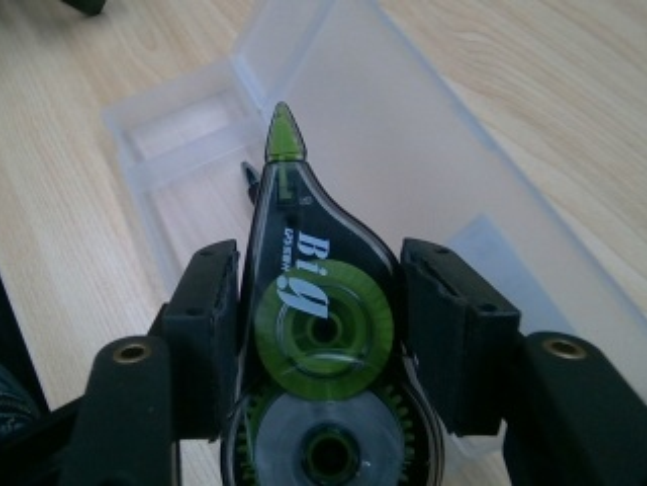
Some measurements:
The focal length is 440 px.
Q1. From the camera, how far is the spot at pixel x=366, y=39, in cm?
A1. 25.6 cm

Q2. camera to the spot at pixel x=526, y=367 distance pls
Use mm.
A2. 68 mm

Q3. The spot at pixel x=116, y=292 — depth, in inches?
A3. 7.6 in

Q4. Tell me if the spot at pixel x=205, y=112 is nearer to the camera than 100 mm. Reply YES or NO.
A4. NO

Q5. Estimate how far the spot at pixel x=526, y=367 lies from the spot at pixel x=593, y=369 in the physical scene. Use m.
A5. 0.008 m

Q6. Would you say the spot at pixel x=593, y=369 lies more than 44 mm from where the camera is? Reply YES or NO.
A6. YES

